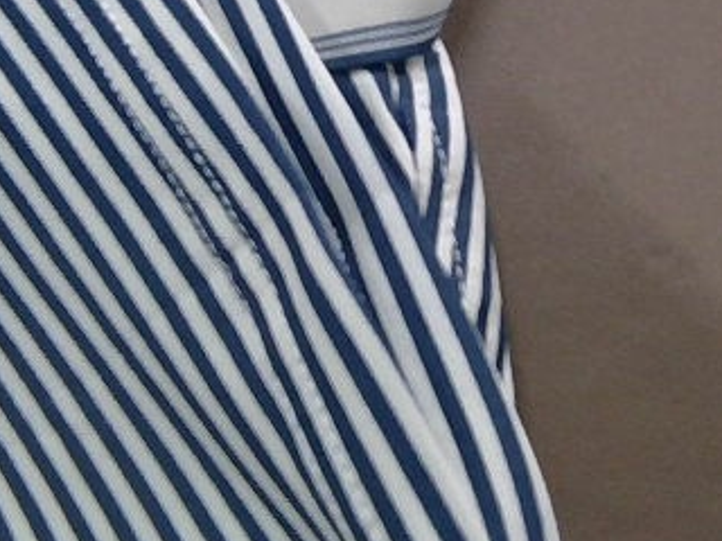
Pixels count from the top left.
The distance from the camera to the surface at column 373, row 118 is 17.7 centimeters.
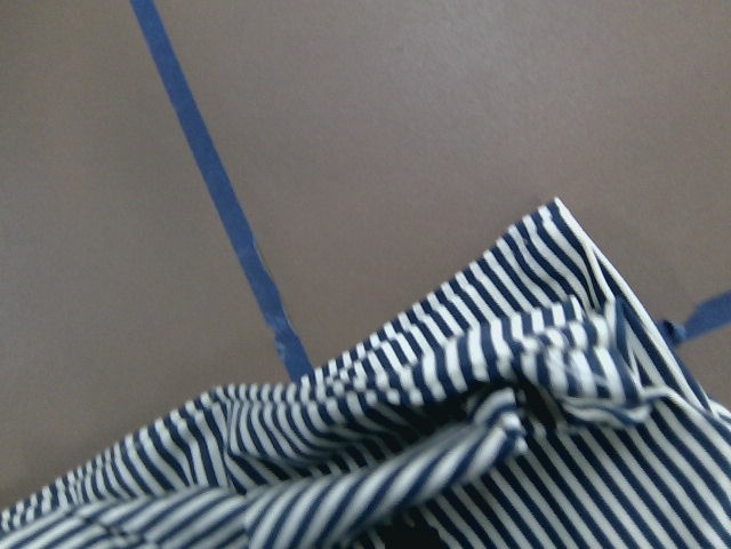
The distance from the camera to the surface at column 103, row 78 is 23.5 centimeters.
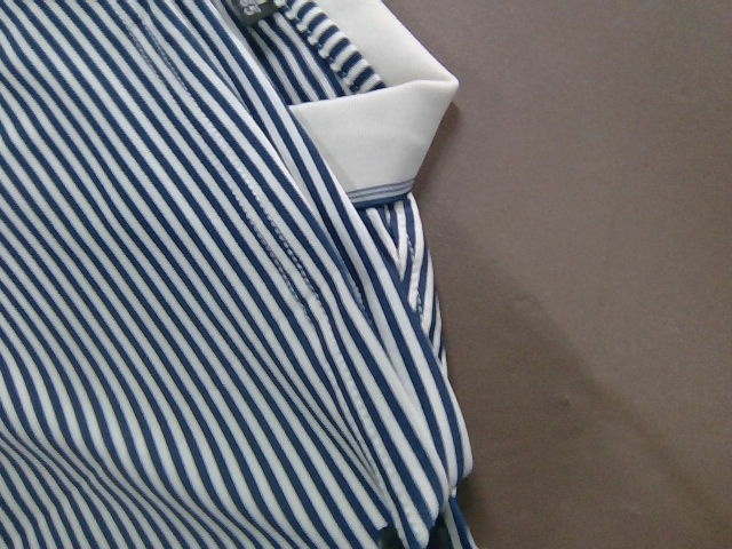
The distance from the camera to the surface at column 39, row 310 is 19.5 centimeters.
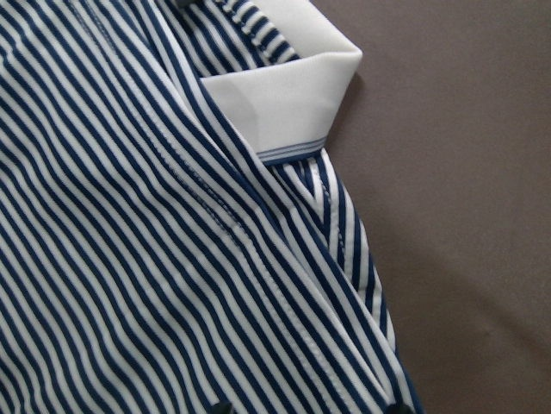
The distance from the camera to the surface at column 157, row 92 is 16.3 centimeters.
